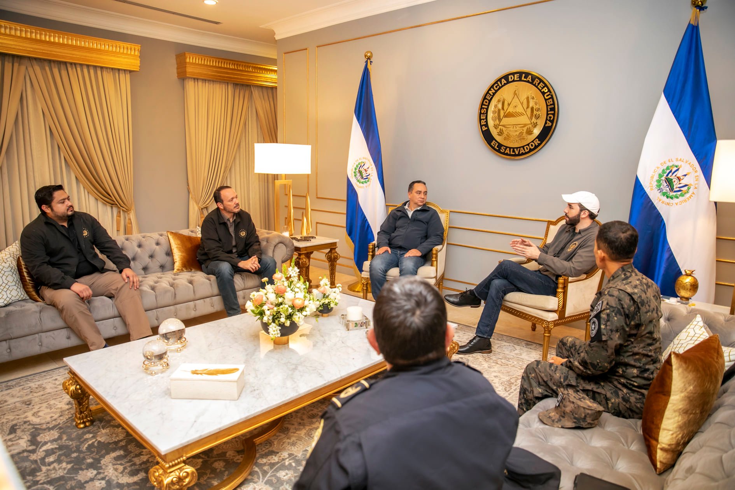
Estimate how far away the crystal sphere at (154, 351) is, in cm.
223.4
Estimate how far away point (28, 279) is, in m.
3.19
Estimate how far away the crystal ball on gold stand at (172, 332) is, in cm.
249.1
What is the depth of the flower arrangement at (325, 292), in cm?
293.6
